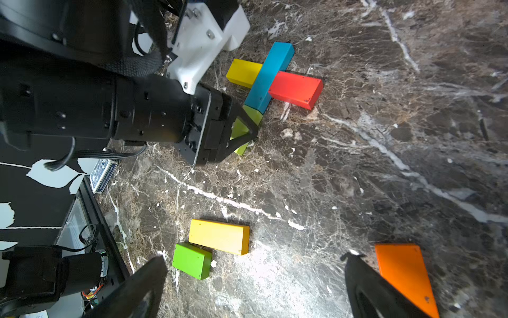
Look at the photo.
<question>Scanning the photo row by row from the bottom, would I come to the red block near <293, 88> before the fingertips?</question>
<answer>No</answer>
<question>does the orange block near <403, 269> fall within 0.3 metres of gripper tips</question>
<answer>Yes</answer>
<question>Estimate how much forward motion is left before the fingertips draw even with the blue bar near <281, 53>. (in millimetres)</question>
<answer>209 millimetres</answer>
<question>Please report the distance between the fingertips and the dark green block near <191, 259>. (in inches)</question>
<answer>7.2 inches</answer>
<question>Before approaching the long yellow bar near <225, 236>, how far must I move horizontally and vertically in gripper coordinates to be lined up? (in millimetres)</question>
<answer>34 millimetres left, then 87 millimetres down</answer>
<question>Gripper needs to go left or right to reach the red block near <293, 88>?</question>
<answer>Right</answer>
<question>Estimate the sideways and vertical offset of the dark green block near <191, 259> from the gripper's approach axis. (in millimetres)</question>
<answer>83 millimetres left, then 128 millimetres down</answer>
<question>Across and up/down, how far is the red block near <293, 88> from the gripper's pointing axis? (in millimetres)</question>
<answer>49 millimetres right, then 67 millimetres up</answer>
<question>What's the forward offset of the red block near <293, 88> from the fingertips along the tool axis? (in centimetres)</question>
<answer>16.7 centimetres</answer>
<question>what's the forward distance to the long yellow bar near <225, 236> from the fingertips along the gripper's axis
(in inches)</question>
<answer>3.8 inches</answer>
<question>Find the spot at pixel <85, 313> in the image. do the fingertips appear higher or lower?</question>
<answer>Higher</answer>
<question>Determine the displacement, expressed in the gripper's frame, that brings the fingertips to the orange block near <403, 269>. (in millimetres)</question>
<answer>114 millimetres right, then 39 millimetres down, then 25 millimetres forward</answer>
